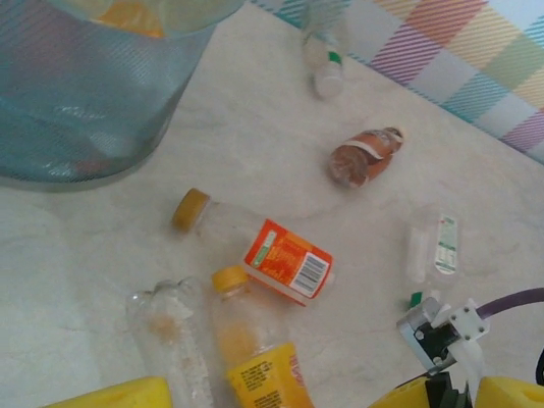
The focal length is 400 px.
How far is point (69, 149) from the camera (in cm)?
29.6
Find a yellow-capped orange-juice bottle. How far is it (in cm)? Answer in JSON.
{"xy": [257, 349], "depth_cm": 32.6}
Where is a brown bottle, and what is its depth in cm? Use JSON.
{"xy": [359, 160], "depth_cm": 47.7}
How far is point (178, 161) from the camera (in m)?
0.411
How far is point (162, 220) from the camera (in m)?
0.377
